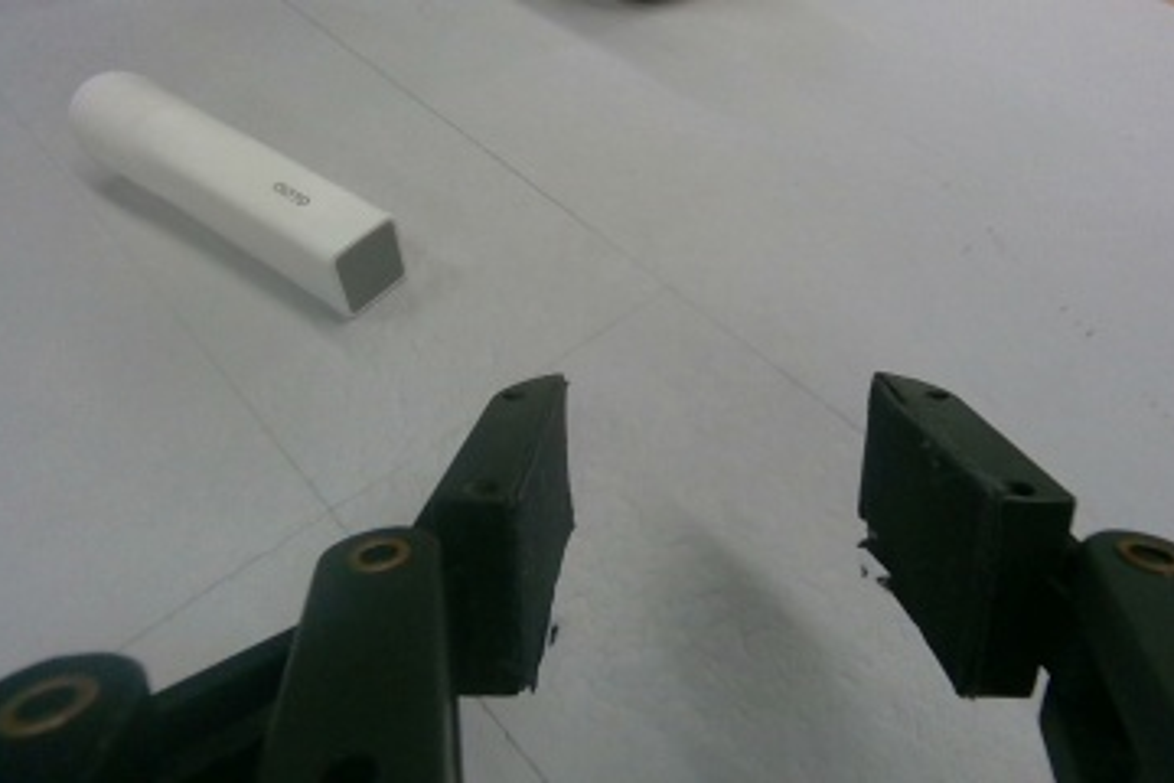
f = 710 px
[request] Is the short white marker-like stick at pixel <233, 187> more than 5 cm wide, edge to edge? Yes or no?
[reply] No
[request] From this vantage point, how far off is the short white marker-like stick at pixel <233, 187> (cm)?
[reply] The depth is 15.7 cm.
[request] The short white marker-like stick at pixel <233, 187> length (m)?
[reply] I'd put the short white marker-like stick at pixel <233, 187> at 0.091 m.
